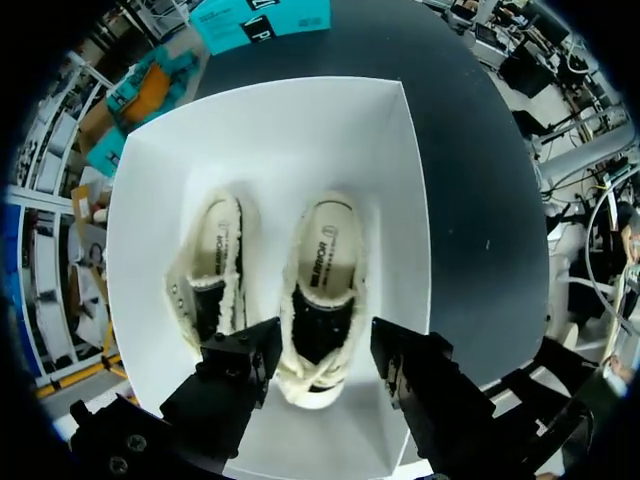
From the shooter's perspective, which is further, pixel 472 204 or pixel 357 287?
pixel 472 204

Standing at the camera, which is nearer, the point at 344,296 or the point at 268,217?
the point at 344,296

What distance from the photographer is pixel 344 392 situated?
24.8 centimetres

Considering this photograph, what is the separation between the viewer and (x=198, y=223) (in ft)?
0.766

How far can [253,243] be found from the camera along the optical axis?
0.246 m

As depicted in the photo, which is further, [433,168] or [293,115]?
[433,168]

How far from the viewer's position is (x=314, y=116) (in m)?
0.183

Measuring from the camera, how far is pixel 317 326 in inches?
7.18

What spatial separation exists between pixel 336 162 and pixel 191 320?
26.4 centimetres

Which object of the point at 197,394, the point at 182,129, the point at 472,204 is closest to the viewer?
the point at 197,394

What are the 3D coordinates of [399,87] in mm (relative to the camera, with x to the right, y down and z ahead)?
(60, -129, 129)

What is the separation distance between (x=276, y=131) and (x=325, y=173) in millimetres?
86

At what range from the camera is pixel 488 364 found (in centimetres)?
24.4

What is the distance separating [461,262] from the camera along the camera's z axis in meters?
0.255

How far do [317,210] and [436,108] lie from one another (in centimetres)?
27.9

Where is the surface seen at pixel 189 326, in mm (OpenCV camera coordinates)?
(-149, 88, 185)

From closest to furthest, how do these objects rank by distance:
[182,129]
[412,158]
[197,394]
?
1. [197,394]
2. [412,158]
3. [182,129]

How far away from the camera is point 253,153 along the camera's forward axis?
25.1cm

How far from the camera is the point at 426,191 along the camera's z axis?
0.262 m

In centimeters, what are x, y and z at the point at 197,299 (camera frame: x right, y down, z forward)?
(-14.0, 5.8, 19.6)

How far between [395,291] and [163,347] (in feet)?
0.999

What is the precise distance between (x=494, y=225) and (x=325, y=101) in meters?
0.300

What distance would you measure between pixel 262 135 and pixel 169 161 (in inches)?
5.87
